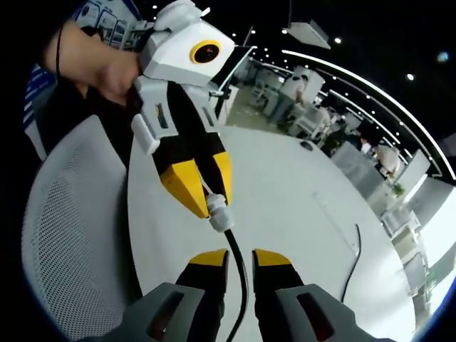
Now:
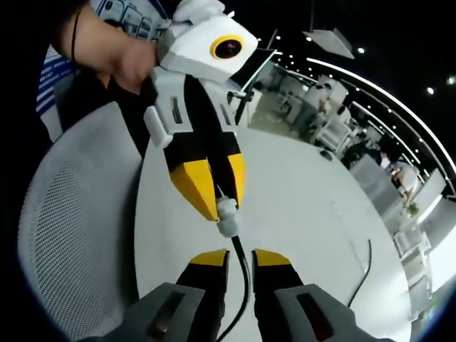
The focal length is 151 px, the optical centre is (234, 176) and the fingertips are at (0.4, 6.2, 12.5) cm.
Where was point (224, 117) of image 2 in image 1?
[207, 119]
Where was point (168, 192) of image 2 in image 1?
[158, 194]
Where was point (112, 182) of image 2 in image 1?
[101, 194]
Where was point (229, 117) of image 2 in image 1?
[212, 118]
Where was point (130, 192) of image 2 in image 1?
[120, 199]
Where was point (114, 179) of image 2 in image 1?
[103, 191]
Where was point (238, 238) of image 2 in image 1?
[230, 232]
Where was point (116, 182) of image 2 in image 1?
[106, 194]
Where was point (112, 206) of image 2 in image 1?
[105, 212]
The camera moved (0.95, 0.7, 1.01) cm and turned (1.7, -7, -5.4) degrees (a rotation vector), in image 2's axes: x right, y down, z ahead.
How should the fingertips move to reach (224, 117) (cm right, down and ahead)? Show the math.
Same point in image 1: (207, 119)
Lens distortion: small
Corrected for the turn = (207, 119) rotated by (-1.7, 7, 5.4) degrees = (231, 123)
Parallax in x = 231 - 224 = 7 px, too small to triangulate
Estimated depth: about 13.2 cm
Right of the camera: about -0.9 cm
Down from the camera: about -5.5 cm
Offset = (right, down, depth) - fingertips = (-0.9, -5.5, 13.2) - (0.4, 6.2, 12.5) = (-1.3, -11.7, 0.7) cm
Between the fingers? no
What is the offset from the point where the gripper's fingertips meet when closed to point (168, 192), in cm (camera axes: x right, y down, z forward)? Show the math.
Same point in image 1: (158, 194)
Lens distortion: too large to triangulate
Estimated depth: about 29.1 cm
Right of the camera: about -13.7 cm
Down from the camera: about 3.1 cm
Offset = (right, down, depth) - fingertips = (-13.7, 3.1, 29.1) - (0.4, 6.2, 12.5) = (-14.1, -3.1, 16.6) cm
Between the fingers? no
